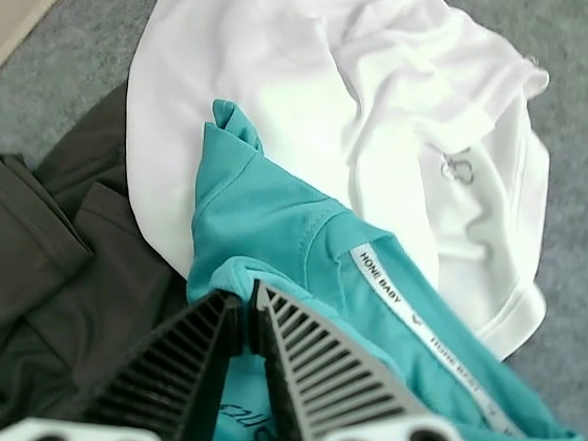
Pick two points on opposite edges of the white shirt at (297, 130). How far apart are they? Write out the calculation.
Actual size ≈ 23.6 cm
Edges: (129, 87), (545, 194)
Size in pixels = √((545 − 129)² + (194 − 87)²) = 430 px
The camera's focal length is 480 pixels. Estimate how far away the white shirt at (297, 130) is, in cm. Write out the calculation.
Depth = focal length × actual size ÷ size in pixels = 480 × 23.6 ÷ 430 = 26.3 cm
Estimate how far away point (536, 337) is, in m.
0.222
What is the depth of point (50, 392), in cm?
22.6
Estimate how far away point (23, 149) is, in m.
0.284
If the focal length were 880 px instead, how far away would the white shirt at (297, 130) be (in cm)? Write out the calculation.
Depth = focal length × actual size ÷ size in pixels = 880 × 23.6 ÷ 430 = 48.3 cm
